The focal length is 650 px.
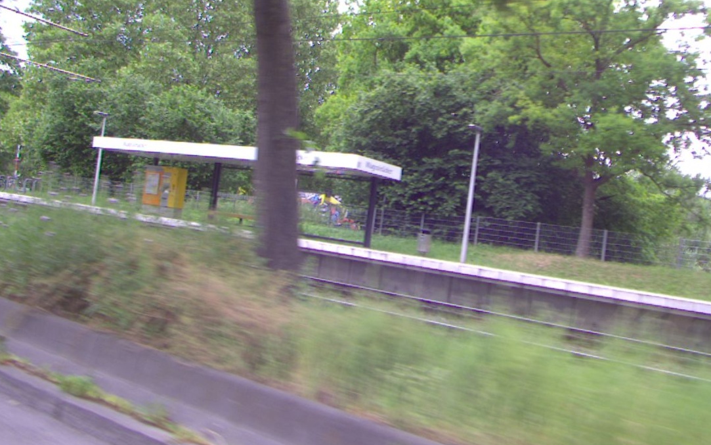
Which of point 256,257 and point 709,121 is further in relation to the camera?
point 709,121

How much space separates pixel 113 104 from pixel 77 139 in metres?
2.77

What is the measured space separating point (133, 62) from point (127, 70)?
358 centimetres

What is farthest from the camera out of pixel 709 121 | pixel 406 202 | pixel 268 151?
pixel 406 202

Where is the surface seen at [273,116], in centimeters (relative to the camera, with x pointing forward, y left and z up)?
(664, 79, 102)

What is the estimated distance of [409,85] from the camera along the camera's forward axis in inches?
967

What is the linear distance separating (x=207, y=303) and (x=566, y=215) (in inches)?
933

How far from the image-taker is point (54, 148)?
130 ft

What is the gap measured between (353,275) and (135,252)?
14856 millimetres

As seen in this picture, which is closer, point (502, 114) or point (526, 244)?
point (502, 114)

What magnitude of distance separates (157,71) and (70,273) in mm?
39519

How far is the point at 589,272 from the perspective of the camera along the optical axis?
1991 cm

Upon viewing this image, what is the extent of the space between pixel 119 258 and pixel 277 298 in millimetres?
1444

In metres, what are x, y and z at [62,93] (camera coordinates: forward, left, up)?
(37.15, 15.42, 6.66)

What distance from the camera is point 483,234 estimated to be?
84.6 feet

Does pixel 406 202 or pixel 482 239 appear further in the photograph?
pixel 406 202

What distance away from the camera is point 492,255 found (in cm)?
2278

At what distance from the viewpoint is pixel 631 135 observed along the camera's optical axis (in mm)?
20176

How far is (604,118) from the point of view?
20.7 metres

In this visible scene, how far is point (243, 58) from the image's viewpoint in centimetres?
5167

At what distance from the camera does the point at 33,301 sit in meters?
5.74

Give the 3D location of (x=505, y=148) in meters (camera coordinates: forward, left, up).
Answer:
(26.92, -6.40, 3.01)

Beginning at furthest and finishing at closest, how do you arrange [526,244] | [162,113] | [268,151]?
1. [162,113]
2. [526,244]
3. [268,151]
